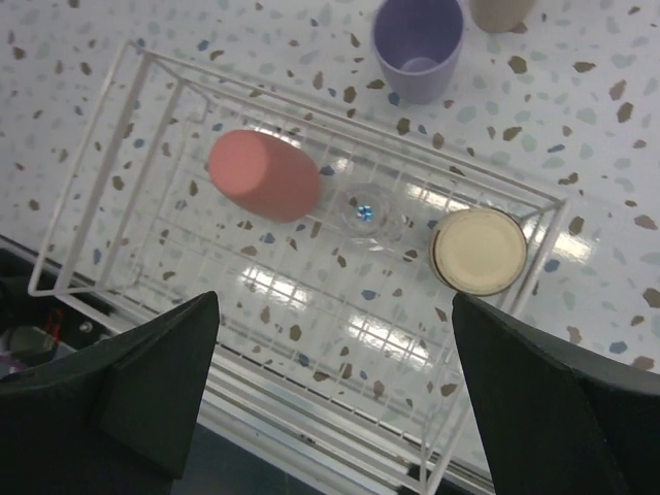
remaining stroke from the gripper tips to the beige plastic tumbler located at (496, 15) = 33.9cm
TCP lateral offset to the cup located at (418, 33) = 7.8cm right
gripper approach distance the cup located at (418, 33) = 32.9cm
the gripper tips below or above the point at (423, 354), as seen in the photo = above
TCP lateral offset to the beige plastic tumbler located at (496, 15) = 15.3cm right
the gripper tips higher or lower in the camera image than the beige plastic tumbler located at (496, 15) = lower
